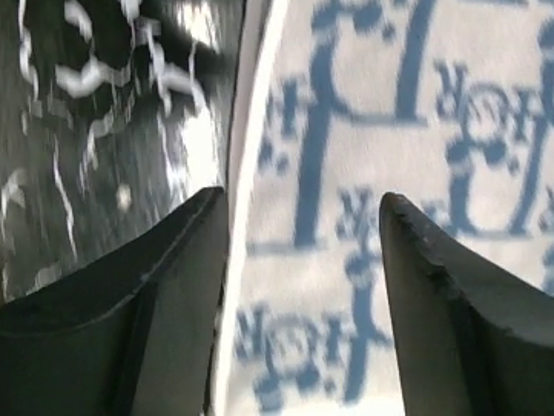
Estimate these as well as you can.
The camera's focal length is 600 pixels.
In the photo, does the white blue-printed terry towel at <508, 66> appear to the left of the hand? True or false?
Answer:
False
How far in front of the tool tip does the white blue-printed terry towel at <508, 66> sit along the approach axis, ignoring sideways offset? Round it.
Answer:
About 11 cm, forward only.
